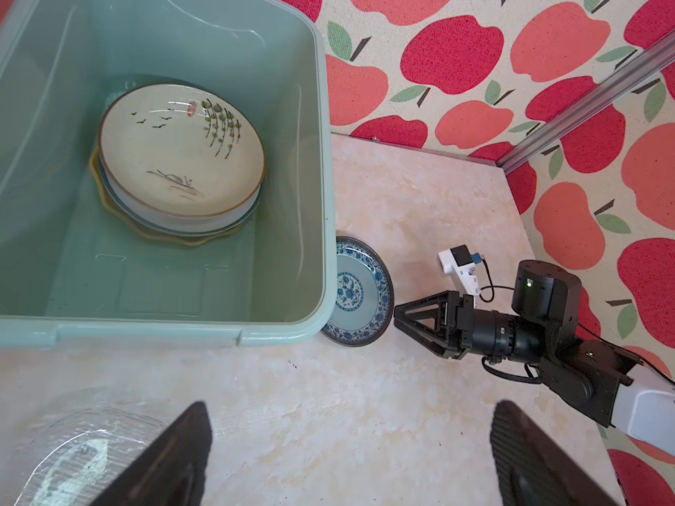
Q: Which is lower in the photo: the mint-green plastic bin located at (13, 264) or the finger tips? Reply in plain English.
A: In the photo, the finger tips appear lower than the mint-green plastic bin located at (13, 264).
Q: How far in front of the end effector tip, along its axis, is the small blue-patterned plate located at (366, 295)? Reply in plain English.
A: About 0.360 m, forward only.
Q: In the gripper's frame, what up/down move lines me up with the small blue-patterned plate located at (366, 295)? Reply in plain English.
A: In the gripper's own frame, the vertical correction needed to align with the small blue-patterned plate located at (366, 295) is 0.245 m down.
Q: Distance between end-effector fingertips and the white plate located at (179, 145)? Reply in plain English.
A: The white plate located at (179, 145) is 0.426 m away.
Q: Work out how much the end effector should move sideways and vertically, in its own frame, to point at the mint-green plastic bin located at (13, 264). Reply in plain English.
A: In the gripper's frame, pointing the fingers straight at the mint-green plastic bin located at (13, 264) calls for a shift of 0.263 m left and 0.066 m down.
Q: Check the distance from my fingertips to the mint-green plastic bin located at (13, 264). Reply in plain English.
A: 0.321 m.
